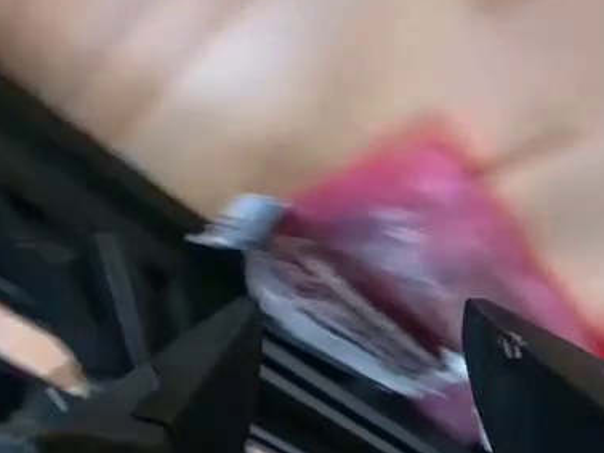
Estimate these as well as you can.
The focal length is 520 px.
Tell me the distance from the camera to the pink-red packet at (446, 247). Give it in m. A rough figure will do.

0.12 m

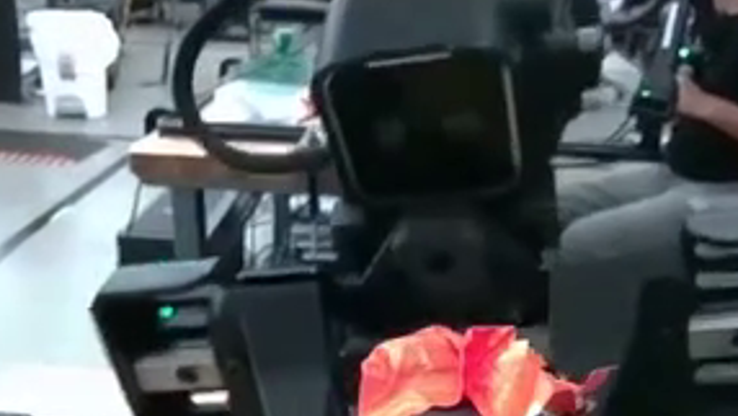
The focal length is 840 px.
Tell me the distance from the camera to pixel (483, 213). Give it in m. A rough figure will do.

0.21 m

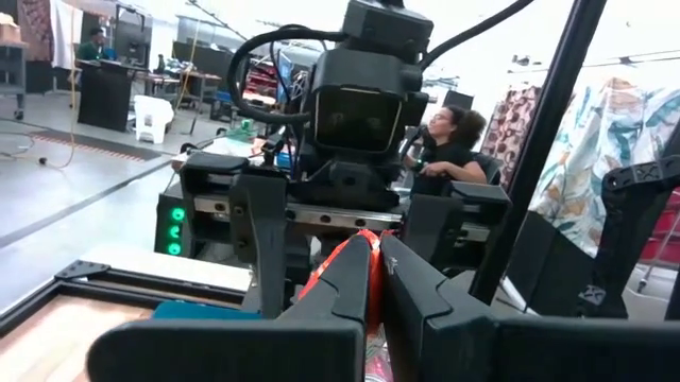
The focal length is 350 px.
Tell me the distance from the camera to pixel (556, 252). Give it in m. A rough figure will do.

2.48 m

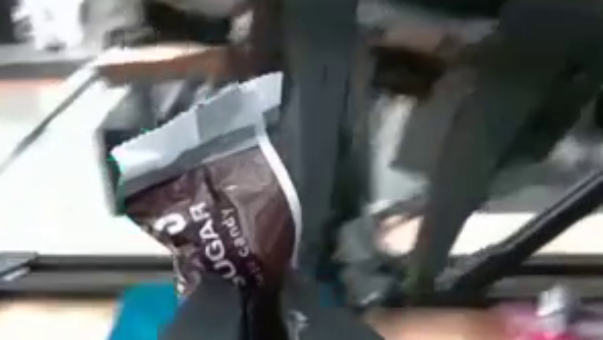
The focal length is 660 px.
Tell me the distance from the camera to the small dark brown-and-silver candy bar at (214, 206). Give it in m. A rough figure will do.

0.11 m

